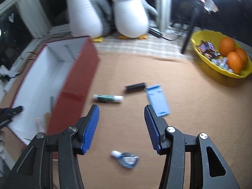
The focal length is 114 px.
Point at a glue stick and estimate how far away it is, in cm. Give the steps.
Position in the image: (108, 98)
Edge pixels: (92, 98), (123, 99)
Apparent span = √((123 − 92)² + (99 − 98)²) = 31 px
True span ≈ 7.7 cm
Distance from the camera = focal length × true span / apparent span = 114 × 7.7 / 31 = 28.3 cm
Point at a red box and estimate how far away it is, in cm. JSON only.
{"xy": [76, 77], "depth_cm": 24.3}
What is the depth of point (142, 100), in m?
0.268
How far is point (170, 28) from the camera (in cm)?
41.0
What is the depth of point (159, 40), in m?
0.384
